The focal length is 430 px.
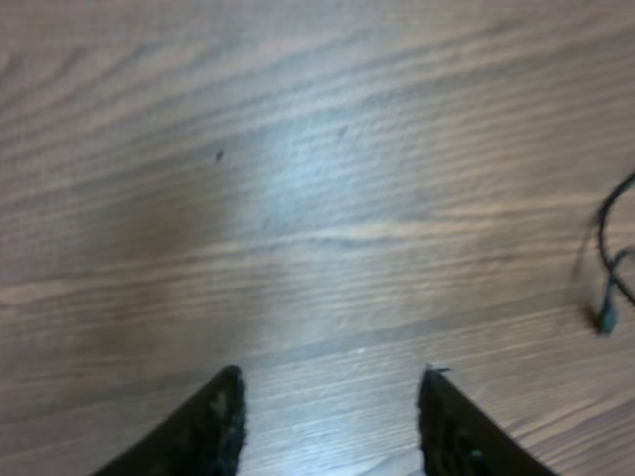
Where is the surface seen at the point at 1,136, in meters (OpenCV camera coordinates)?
(-0.169, -0.054, 0.237)

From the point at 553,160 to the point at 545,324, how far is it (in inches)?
4.70

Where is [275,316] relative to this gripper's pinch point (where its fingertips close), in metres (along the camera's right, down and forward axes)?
(-0.030, 0.016, 0.177)

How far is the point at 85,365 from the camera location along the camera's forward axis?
256mm

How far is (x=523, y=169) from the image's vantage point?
0.957ft

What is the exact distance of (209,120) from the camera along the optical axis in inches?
10.01

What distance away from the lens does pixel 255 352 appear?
27.2 cm

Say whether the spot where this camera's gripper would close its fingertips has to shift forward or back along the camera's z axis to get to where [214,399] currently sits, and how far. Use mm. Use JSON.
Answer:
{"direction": "back", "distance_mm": 20}

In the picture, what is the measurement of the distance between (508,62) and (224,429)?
294 mm

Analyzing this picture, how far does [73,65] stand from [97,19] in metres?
0.03

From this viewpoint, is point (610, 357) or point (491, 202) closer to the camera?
point (491, 202)

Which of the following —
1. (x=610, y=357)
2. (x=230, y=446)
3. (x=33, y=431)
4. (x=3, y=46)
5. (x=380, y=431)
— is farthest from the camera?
(x=610, y=357)

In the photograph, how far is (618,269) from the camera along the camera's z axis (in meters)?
0.31

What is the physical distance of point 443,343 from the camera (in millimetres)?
294

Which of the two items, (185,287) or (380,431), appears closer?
(185,287)

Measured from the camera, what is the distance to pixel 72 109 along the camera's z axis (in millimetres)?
242

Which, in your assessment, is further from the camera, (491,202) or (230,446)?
(491,202)

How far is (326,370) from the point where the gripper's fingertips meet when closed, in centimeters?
19.4

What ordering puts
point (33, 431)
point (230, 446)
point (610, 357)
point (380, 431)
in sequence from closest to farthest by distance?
point (230, 446) → point (33, 431) → point (380, 431) → point (610, 357)

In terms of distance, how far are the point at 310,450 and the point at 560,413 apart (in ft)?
0.63

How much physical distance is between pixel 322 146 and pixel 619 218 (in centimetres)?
23.2

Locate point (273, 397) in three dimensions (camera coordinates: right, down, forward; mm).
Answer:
(-28, 102, 277)

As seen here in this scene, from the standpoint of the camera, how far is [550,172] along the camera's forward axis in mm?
296

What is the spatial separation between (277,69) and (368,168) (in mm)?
81

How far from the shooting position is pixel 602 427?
32.6 centimetres

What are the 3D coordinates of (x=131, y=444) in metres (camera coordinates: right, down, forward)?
(-0.113, 0.126, 0.265)

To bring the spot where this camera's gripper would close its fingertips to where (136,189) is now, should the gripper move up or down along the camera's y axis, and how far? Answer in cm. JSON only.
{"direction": "up", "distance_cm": 6.2}
